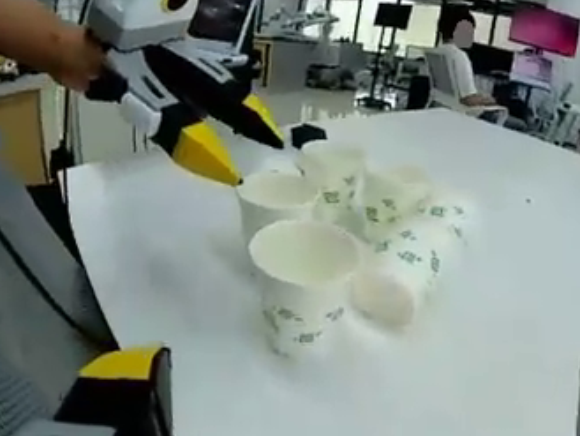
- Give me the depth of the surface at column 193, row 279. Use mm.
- 338 millimeters
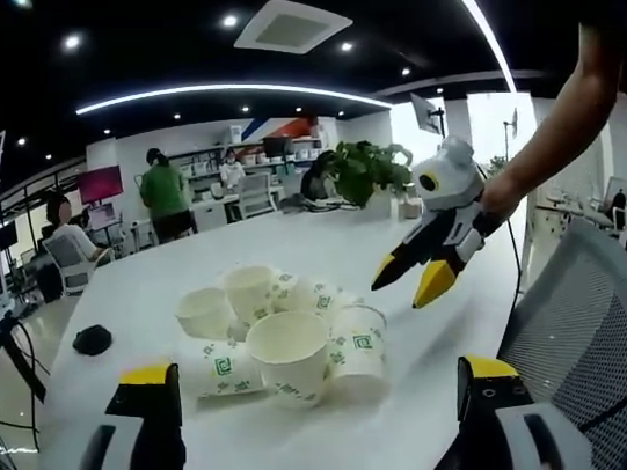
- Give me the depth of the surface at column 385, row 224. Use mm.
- 832 millimeters
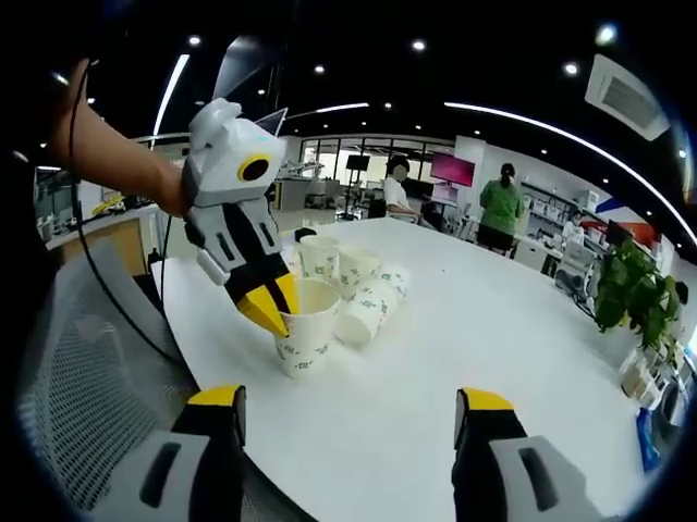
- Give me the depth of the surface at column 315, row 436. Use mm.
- 175 millimeters
